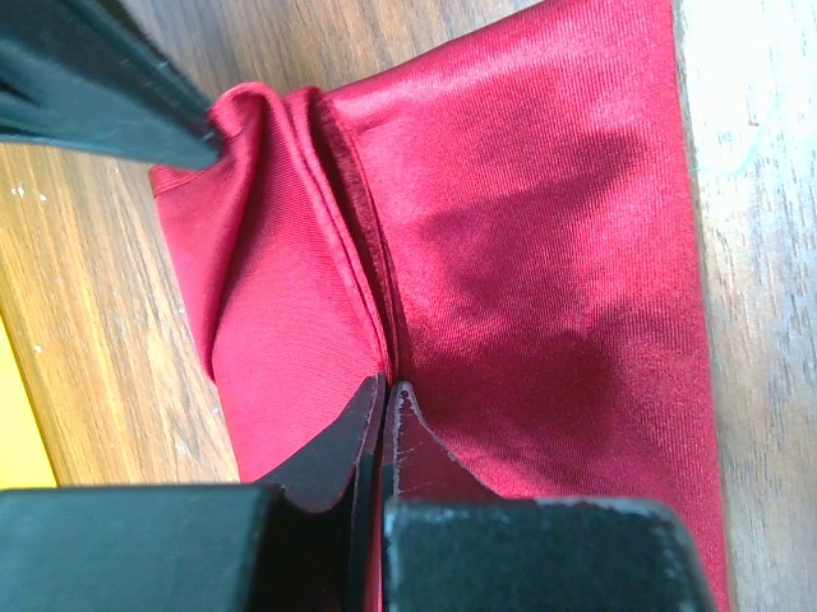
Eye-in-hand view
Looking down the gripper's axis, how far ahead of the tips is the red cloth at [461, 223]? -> That'd be 2.0 centimeters.
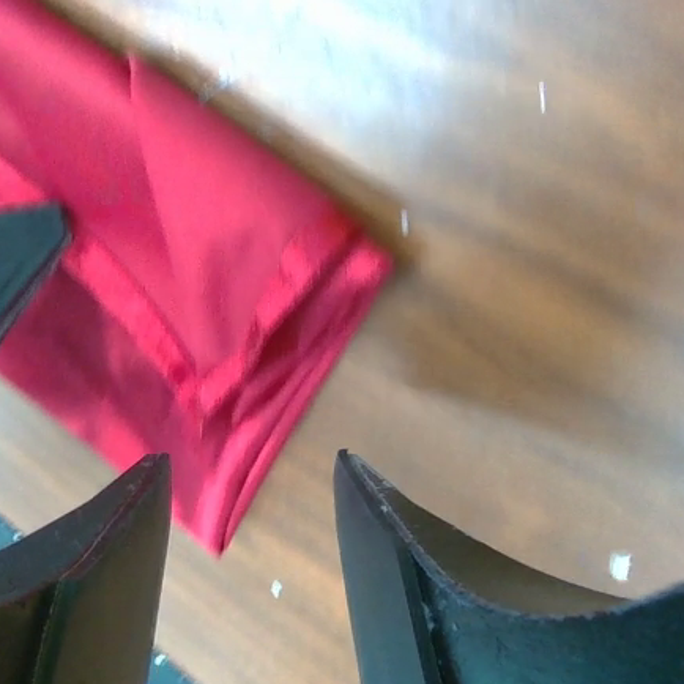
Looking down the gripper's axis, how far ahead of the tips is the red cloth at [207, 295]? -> That'd be 3.3 centimeters.
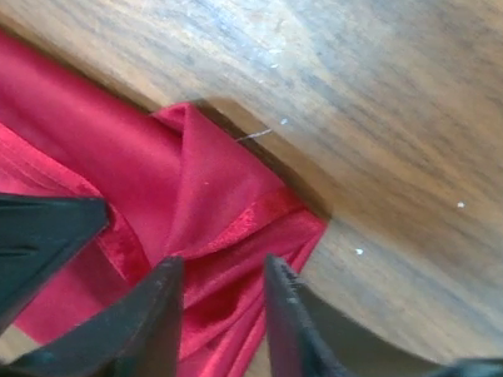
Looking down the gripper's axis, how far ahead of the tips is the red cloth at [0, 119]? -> That'd be 9.9 centimeters.
